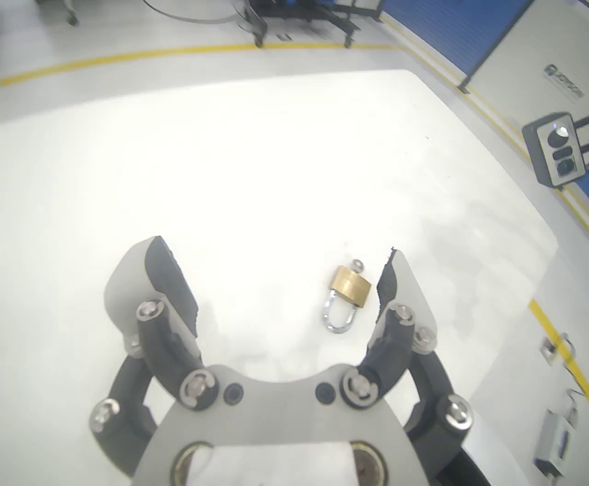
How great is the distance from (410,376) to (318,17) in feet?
9.672

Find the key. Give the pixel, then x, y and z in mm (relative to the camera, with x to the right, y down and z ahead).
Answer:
[356, 263], at (93, 28, 289)

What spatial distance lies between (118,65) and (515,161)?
3.533 m

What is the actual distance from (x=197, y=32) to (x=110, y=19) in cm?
72.4

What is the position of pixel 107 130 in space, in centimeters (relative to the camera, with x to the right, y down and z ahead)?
(-24.5, -15.3, 28.7)

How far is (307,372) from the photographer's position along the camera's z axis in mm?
228

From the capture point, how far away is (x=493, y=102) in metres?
2.174

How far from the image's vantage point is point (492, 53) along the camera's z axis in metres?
1.987

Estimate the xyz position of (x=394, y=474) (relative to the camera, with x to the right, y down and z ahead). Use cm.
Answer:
(2.5, 5.3, 4.5)

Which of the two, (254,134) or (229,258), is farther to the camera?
(254,134)

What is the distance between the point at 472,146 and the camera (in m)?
0.510

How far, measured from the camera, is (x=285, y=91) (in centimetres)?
41.2

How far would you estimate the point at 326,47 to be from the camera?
207.6 centimetres

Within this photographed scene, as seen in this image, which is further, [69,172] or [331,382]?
[69,172]

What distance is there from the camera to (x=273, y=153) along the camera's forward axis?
1.111ft

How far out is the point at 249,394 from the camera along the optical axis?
2.41 inches

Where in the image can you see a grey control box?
(553,156)

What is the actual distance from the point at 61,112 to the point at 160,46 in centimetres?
189.0

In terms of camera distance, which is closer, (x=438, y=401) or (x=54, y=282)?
(x=438, y=401)
